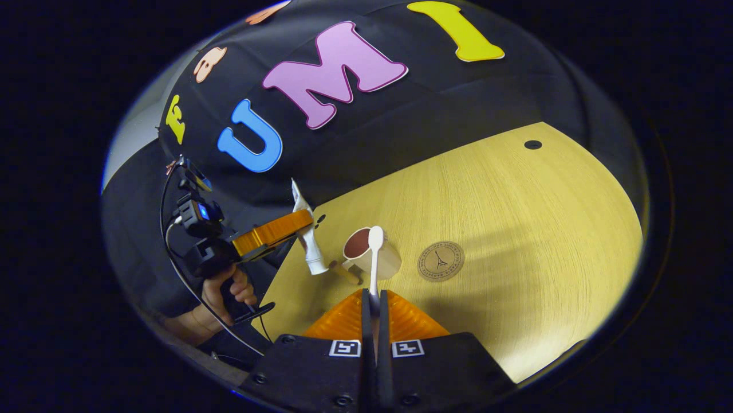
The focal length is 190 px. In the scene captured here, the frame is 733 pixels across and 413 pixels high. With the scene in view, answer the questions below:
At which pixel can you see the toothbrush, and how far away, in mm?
(375, 258), 158 mm

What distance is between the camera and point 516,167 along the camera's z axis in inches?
12.49

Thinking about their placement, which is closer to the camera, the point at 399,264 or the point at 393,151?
the point at 399,264

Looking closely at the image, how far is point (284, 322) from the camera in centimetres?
40.6

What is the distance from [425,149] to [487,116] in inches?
10.05

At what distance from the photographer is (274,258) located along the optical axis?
120.7 centimetres

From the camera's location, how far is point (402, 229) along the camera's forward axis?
429 millimetres

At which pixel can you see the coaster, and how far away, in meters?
(440, 261), 0.298 meters

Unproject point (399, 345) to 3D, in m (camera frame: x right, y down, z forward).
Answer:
(0.014, 0.069, 0.062)

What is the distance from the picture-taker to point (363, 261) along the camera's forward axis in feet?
0.991

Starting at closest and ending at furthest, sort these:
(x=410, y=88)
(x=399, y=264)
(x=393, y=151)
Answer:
(x=399, y=264) < (x=410, y=88) < (x=393, y=151)

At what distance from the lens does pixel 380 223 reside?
1.651ft

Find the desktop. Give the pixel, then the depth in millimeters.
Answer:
(515, 229), 237 millimeters

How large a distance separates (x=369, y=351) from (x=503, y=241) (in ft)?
0.936

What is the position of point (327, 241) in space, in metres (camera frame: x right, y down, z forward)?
(-0.135, 0.114, 0.605)

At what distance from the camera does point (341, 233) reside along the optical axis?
23.19 inches

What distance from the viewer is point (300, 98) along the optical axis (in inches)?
17.38

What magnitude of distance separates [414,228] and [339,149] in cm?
40.1

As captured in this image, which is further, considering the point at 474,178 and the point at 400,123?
the point at 400,123

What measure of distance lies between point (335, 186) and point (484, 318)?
2.323 ft
